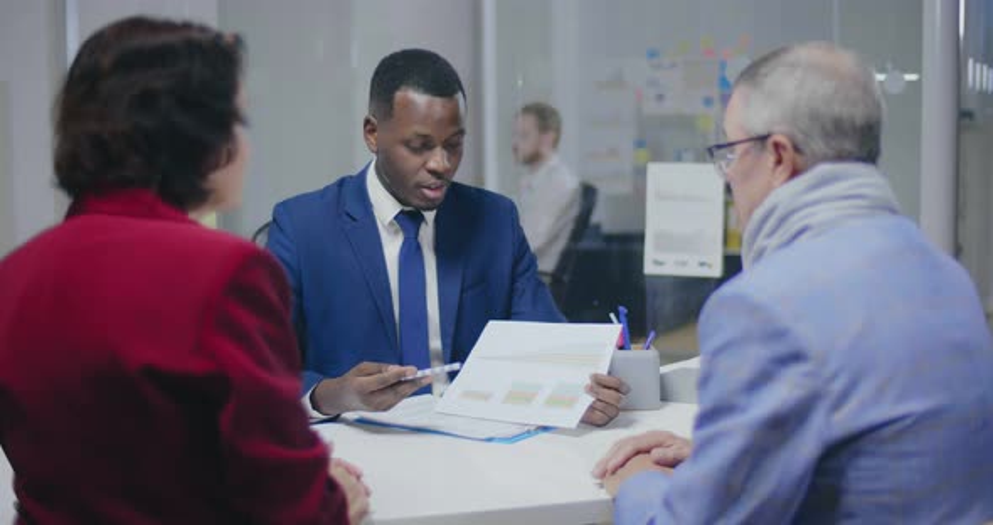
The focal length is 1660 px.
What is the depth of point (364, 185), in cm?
275.1
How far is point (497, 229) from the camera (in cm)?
279.0
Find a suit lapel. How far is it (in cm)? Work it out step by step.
Position in the image: (369, 249)
Endpoints: (352, 180), (396, 350)
Size in pixels = sqrt((396 - 352)^2 + (350 - 180)^2) = 176 px
Real size: about 28.5 cm
Distance from the camera = focal length * real size / size in pixels = 1660 * 28.5 / 176 = 268.8 cm
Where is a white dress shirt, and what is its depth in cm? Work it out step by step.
Position in the image: (391, 268)
Endpoints: (374, 160), (435, 392)
Size in pixels = sqrt((435 - 374)^2 + (392 - 160)^2) = 240 px
Real size: about 39.3 cm
Distance from the camera = focal length * real size / size in pixels = 1660 * 39.3 / 240 = 271.8 cm
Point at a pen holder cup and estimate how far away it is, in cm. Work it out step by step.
Position in the image: (638, 377)
Endpoints: (630, 350), (648, 409)
Size in pixels = sqrt((648 - 630)^2 + (409 - 350)^2) = 62 px
Real size: about 9.3 cm
Distance from the camera = focal length * real size / size in pixels = 1660 * 9.3 / 62 = 249.0 cm
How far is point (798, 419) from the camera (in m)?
1.820
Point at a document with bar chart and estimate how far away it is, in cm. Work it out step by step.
Position in the image: (531, 372)
Endpoints: (438, 404), (613, 349)
Size in pixels = sqrt((613 - 438)^2 + (404 - 349)^2) = 183 px
Real size: about 26.8 cm
Distance from the camera = focal length * real size / size in pixels = 1660 * 26.8 / 183 = 243.1 cm
